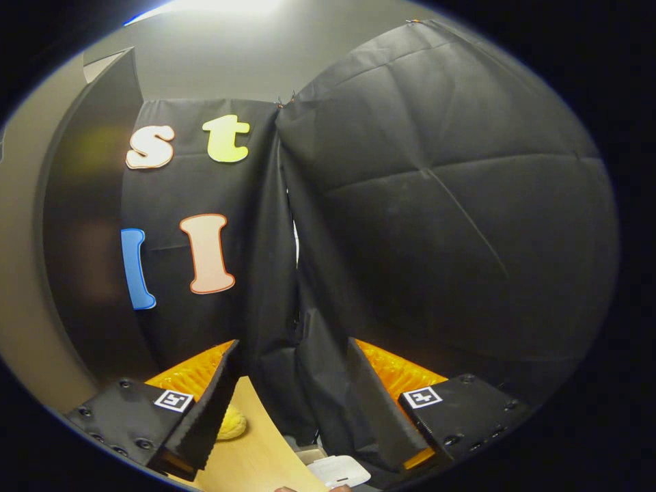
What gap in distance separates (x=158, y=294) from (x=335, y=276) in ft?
1.973

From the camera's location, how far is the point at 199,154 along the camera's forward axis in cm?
67.3

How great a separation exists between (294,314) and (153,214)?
69.7 centimetres

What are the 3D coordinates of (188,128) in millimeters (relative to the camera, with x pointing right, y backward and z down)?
(-535, -636, -556)

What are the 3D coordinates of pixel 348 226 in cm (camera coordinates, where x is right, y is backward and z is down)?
(5.4, -57.5, -5.8)

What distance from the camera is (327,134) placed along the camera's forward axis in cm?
58.8

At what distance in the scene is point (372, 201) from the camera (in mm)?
487

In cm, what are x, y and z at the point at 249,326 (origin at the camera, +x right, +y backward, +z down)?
(-31.2, -79.7, 37.4)

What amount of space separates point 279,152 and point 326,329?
2.775 feet

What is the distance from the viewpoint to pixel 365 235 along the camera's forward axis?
20.66 inches

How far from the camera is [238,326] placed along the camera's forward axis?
76.9 cm

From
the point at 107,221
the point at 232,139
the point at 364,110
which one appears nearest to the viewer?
the point at 107,221

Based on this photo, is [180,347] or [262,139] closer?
[180,347]

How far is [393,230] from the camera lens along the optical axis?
0.454 m

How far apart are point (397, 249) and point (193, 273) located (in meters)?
0.651

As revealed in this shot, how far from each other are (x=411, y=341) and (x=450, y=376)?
144mm

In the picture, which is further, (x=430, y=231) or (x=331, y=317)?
(x=331, y=317)

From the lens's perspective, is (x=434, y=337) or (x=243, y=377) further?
(x=243, y=377)

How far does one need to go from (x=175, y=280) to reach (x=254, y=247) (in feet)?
1.093

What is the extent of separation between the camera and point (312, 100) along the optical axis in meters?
0.645

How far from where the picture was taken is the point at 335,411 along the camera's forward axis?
0.681 m

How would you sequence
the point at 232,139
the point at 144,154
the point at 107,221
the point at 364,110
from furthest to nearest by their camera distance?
the point at 232,139 → the point at 144,154 → the point at 364,110 → the point at 107,221

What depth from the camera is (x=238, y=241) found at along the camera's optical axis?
2.542 feet
